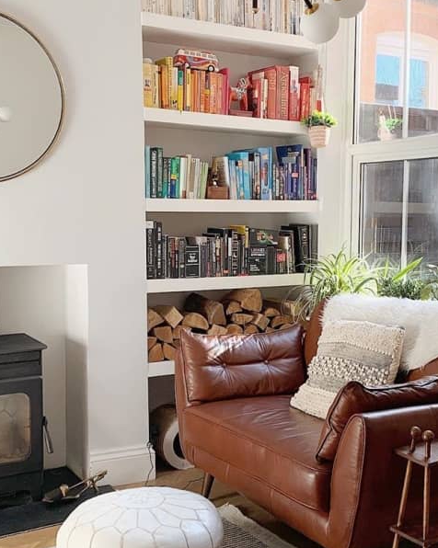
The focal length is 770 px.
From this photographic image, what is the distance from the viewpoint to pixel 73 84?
3459 millimetres

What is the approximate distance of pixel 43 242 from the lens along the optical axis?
3.44 m

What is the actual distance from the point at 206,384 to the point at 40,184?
113 cm

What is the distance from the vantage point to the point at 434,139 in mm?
3580

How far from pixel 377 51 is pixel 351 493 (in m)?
2.46

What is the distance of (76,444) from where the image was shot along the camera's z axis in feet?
12.5

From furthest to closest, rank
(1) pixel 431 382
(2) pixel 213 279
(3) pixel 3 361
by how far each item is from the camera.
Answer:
(2) pixel 213 279 > (3) pixel 3 361 > (1) pixel 431 382

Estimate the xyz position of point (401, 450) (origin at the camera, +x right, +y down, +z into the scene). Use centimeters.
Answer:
(56, 54, 235)

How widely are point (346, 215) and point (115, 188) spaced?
4.26ft

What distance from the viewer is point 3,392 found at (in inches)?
132

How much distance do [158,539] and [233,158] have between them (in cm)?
224

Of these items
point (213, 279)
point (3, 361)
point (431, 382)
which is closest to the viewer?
point (431, 382)

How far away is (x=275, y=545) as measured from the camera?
2.94 metres

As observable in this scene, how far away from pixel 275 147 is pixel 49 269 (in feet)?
4.64

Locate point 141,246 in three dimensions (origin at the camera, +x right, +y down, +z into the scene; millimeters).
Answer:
(-367, -129, 3693)

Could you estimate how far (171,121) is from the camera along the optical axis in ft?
12.5

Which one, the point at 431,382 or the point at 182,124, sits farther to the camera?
the point at 182,124

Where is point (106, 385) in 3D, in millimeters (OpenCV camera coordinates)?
(-526, 523, 3643)

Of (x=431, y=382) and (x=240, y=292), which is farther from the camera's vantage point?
(x=240, y=292)

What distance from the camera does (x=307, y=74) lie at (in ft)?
14.2

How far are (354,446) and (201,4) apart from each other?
7.99 ft

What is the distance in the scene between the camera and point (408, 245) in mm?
3785

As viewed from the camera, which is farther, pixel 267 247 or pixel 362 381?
pixel 267 247
